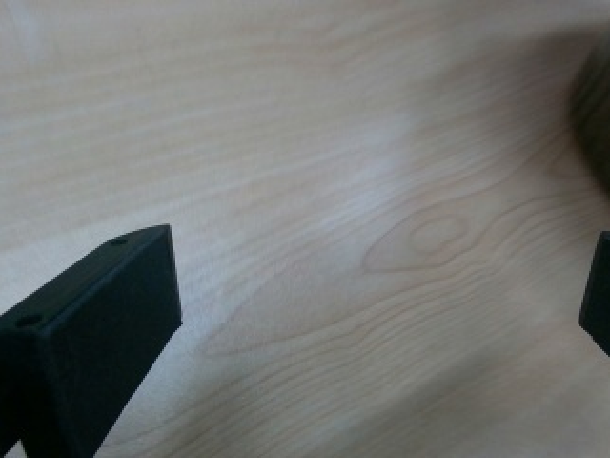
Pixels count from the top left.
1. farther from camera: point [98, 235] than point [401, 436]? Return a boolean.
True
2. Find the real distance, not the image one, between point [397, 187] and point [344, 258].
They're about 1.5 inches apart.
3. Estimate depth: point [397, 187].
Approximately 6.1 inches.
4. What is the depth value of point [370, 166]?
Close to 6.3 inches.
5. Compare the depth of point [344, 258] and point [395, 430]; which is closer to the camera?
Point [395, 430] is closer.
